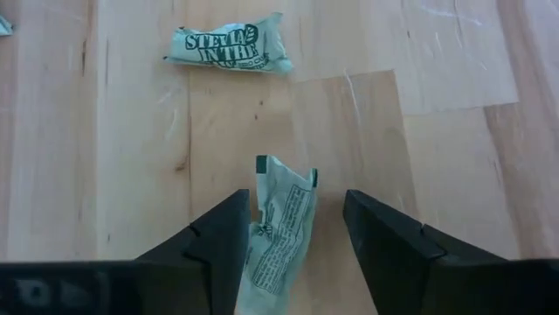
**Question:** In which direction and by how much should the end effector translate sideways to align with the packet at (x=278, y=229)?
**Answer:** Close to 1.0 centimetres left.

